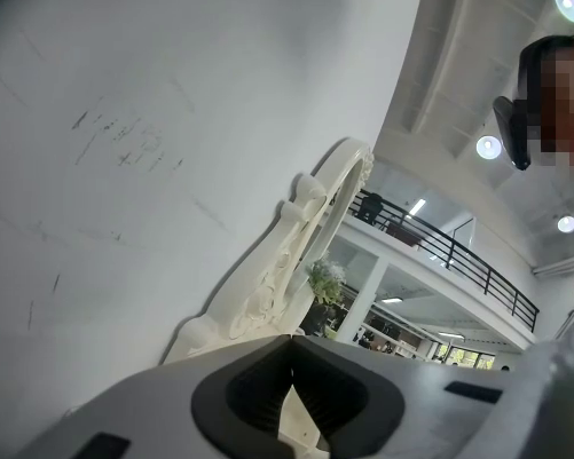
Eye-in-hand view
Guess how far the white wall near x=155, y=131 is from the lens. Roughly is fine.
about 9 cm
Report the depth value at the point at x=264, y=326. Roughly is fine.
about 48 cm
Depth reading at the point at x=353, y=269? Roughly is fine.
about 441 cm
